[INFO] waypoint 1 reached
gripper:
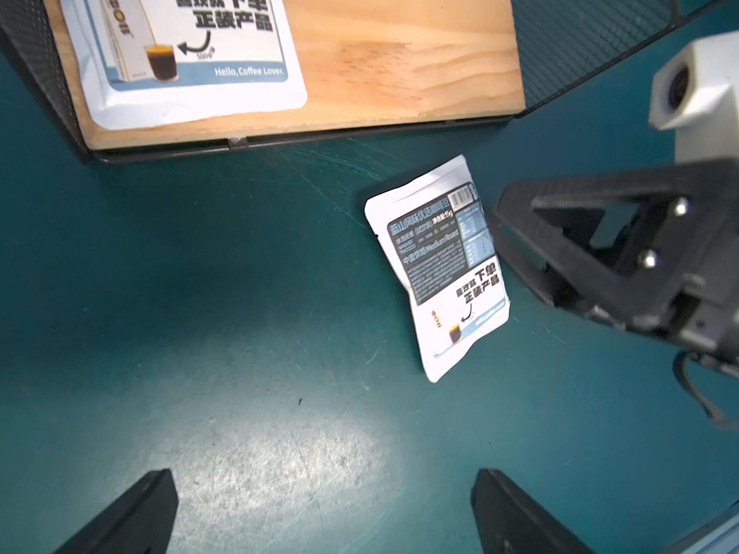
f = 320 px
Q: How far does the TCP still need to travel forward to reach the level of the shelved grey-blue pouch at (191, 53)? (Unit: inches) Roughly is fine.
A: Approximately 4 inches.
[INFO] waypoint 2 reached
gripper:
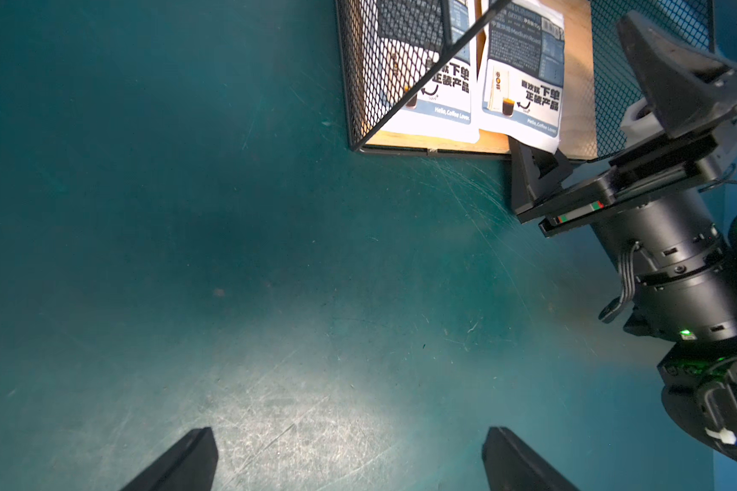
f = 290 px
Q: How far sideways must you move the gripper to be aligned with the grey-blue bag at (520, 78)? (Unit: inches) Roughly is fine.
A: Looks like 6 inches to the right.
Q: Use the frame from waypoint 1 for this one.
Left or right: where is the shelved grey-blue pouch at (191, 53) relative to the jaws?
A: From what I can see, left.
